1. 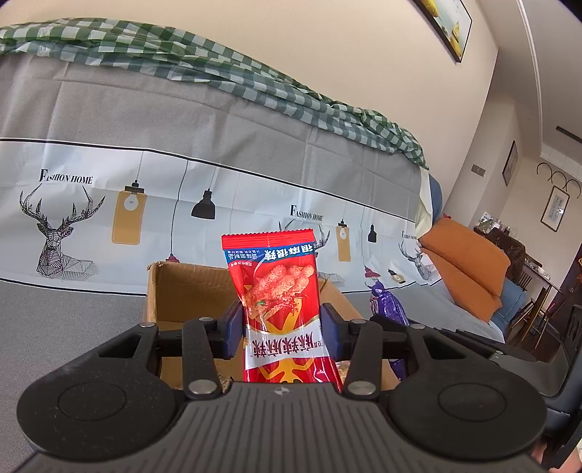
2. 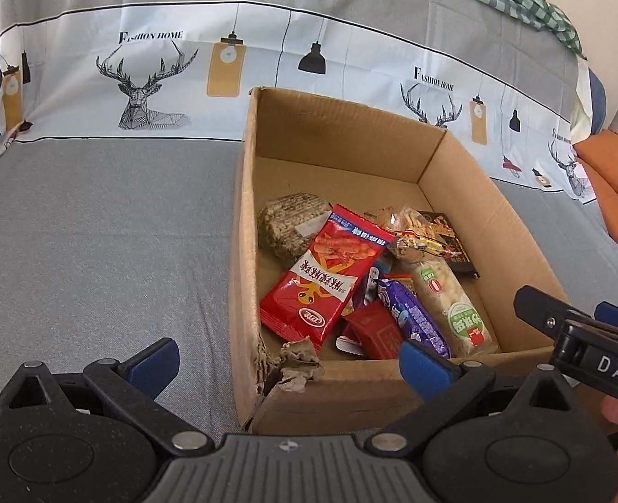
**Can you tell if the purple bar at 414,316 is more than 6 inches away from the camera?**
yes

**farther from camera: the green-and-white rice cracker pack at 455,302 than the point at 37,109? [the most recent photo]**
no

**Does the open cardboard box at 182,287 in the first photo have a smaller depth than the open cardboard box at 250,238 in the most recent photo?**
no

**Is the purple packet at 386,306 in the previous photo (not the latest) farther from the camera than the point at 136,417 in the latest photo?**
yes

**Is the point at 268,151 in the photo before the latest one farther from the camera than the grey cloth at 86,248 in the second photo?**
yes

